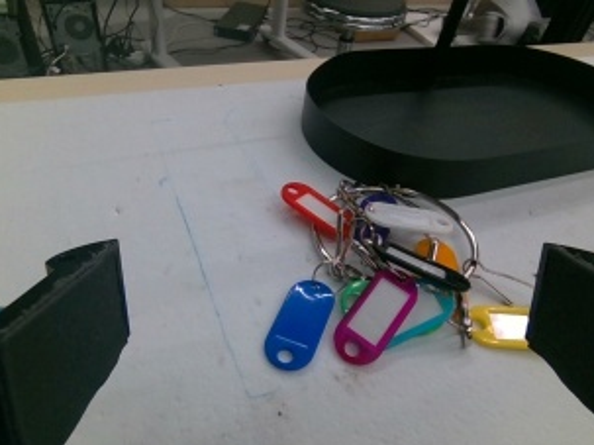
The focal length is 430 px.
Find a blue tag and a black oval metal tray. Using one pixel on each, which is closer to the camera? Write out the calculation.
Blue tag: pixel (295, 338), depth ≈ 18.4 cm
Black oval metal tray: pixel (455, 122), depth ≈ 34.3 cm
Compare the depths: 18.4 < 34.3
Closer to the camera: blue tag
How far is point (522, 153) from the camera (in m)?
0.27
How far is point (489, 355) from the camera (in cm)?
19.1
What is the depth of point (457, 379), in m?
0.18
